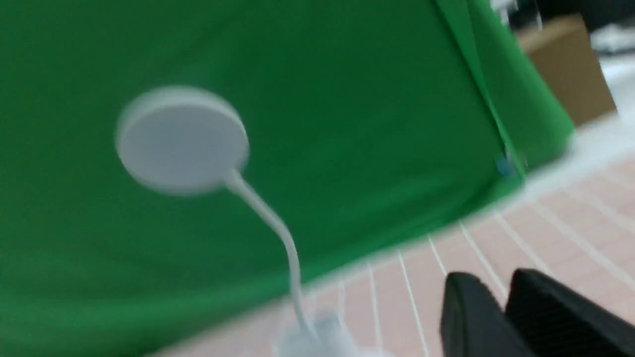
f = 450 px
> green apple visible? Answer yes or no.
No.
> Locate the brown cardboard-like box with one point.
(571,69)
